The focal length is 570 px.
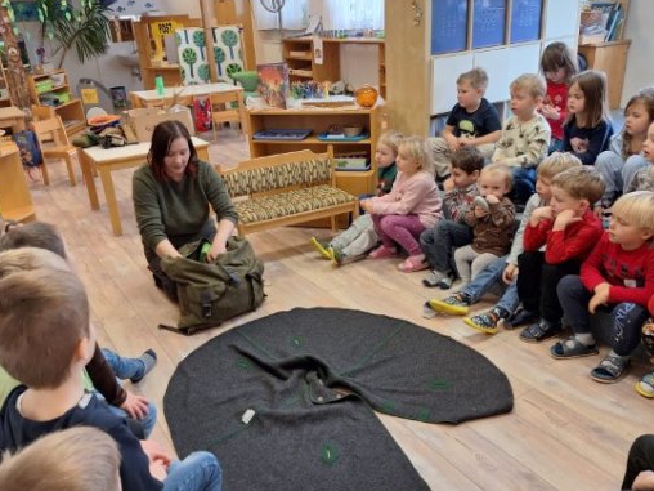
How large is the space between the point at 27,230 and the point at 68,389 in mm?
819

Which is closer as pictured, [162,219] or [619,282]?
[619,282]

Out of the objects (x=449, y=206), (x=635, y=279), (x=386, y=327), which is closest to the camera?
(x=635, y=279)

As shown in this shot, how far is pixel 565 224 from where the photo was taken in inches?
103

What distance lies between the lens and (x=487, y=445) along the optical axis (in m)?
2.13

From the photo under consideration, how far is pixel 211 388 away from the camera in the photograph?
2539 millimetres

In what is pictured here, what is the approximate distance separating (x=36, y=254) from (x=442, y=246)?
2.39 metres

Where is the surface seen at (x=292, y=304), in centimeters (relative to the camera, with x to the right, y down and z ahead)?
(-20, 34, 326)

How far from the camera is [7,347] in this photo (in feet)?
3.79

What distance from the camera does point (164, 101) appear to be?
243 inches

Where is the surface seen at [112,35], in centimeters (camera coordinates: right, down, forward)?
(-304, -297, 812)

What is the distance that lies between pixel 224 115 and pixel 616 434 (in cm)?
589

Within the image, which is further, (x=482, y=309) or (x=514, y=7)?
(x=514, y=7)

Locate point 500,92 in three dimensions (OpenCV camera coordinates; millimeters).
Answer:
(1357, -1199, 4451)

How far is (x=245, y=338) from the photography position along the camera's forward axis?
9.56ft

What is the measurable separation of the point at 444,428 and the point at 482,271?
1.15m

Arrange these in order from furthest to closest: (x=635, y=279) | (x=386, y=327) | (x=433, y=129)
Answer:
(x=433, y=129) > (x=386, y=327) > (x=635, y=279)

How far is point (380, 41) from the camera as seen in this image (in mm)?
6565

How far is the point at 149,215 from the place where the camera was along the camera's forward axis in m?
3.19

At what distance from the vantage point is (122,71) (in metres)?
8.43

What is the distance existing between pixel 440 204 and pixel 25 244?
253 centimetres

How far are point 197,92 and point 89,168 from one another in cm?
194

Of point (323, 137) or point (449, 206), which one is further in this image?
point (323, 137)
